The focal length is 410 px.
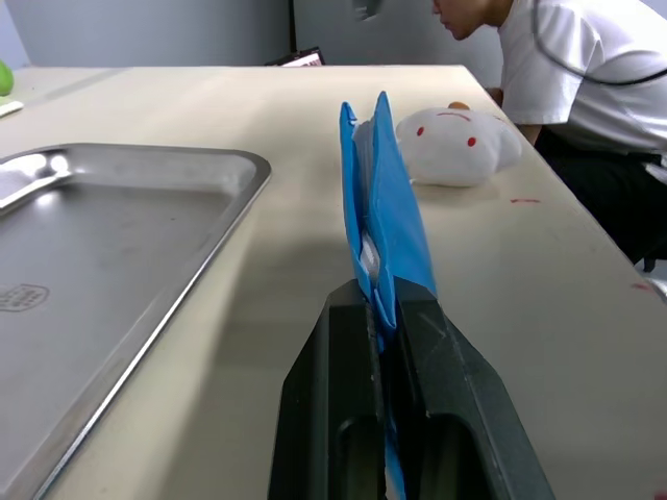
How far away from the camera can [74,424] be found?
0.136 meters

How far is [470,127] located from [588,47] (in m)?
0.700

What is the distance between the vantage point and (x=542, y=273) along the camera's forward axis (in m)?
0.213

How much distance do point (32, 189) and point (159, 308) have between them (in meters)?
0.201

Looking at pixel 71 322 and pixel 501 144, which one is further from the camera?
pixel 501 144

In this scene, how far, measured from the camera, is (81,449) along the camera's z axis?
0.446ft

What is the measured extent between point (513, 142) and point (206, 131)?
0.963 feet

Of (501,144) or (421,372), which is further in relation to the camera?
(501,144)

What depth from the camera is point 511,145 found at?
0.283m

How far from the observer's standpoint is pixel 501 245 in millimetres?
235

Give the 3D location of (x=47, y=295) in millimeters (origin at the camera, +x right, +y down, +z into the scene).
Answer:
(-149, 24, 209)

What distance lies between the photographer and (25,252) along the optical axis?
24.6 centimetres

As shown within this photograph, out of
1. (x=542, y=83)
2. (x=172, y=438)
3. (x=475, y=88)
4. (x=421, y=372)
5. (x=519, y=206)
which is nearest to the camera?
(x=421, y=372)

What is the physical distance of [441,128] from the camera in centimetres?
27.9

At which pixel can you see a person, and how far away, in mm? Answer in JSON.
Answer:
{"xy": [585, 61], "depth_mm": 782}

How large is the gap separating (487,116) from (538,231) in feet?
0.303

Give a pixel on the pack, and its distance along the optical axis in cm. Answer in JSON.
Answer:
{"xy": [377, 207], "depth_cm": 9.1}

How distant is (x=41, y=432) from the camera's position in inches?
5.65

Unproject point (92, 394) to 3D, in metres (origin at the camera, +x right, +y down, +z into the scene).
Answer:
(-0.088, 0.052, 0.146)
